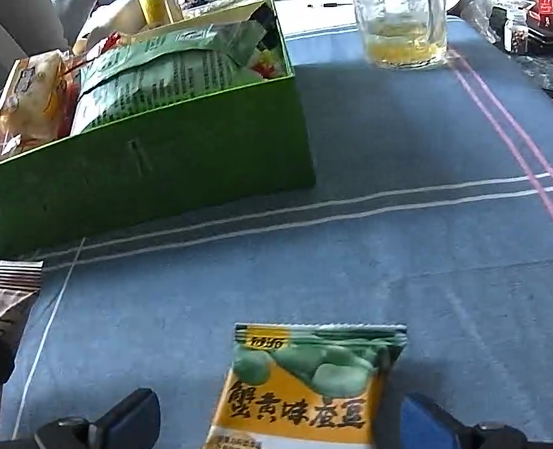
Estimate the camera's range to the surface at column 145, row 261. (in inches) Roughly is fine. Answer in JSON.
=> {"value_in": 10}
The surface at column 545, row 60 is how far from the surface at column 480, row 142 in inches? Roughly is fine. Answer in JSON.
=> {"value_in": 26}
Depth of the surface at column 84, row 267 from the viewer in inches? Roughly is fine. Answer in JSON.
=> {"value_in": 10}
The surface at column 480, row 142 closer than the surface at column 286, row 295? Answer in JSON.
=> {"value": false}
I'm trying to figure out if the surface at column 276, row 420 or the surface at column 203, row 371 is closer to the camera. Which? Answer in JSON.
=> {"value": "surface at column 276, row 420"}
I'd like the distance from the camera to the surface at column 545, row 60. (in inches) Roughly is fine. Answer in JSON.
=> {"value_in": 30}
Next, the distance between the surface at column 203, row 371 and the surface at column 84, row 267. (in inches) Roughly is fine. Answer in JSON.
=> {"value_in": 5}
